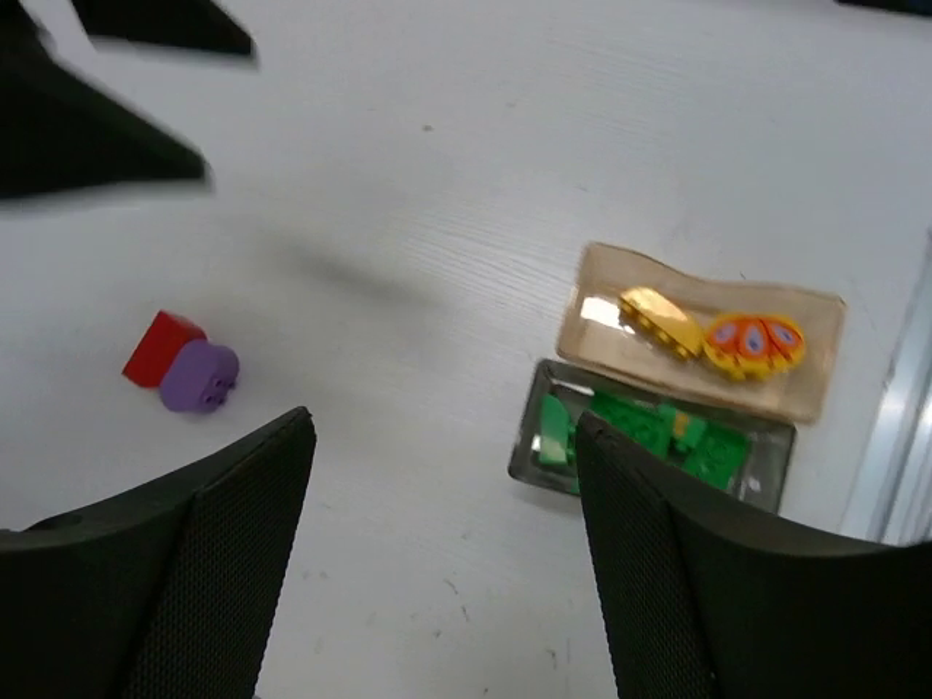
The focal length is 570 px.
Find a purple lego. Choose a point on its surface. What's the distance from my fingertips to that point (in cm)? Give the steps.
Where the fingertips would meet: at (442, 421), depth: about 14.9 cm
Purple lego: at (198, 379), depth: about 46.1 cm
Forward = object depth - fingertip depth = 46.1 - 14.9 = 31.2 cm
Right of the fingertips: about -21.1 cm
Down from the fingertips: about 0.1 cm
Straight-line distance = sqrt(forward^2 + right^2 + down^2) = sqrt(31.2^2 + (-21.1)^2 + 0.1^2) = 37.7 cm
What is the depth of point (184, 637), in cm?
8.3
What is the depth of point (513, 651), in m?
0.409
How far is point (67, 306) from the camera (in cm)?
53.8
